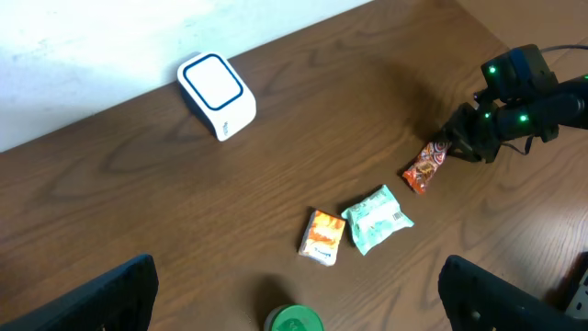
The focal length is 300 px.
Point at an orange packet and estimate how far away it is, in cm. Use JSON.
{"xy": [319, 247], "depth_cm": 45.5}
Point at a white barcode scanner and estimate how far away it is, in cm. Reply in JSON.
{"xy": [217, 95], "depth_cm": 48.3}
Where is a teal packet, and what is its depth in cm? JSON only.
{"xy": [377, 219], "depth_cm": 50.1}
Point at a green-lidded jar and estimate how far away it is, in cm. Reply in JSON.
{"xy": [300, 315], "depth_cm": 36.1}
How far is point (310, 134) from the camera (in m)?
0.572
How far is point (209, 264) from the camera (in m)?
0.442
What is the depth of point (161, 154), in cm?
49.6
